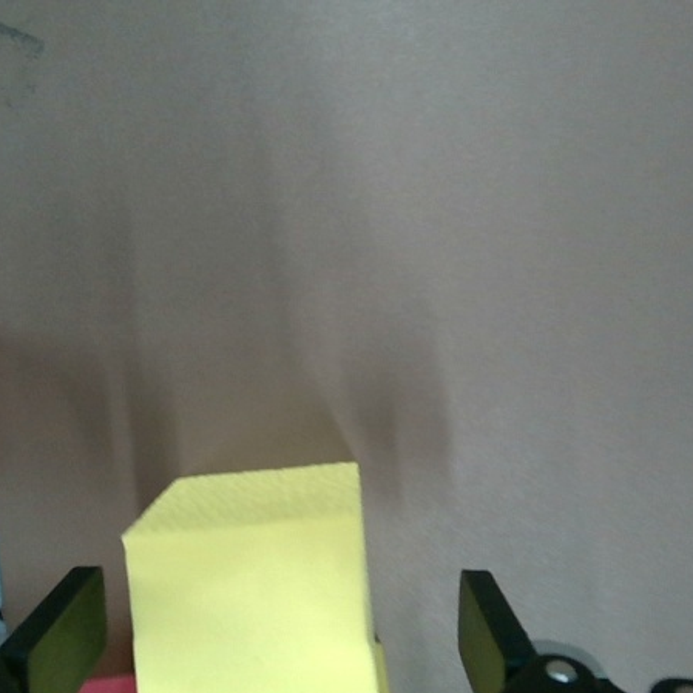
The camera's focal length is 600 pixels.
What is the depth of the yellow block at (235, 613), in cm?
13.5
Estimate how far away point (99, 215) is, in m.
0.20
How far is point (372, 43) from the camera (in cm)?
18.9
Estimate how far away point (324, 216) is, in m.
0.19
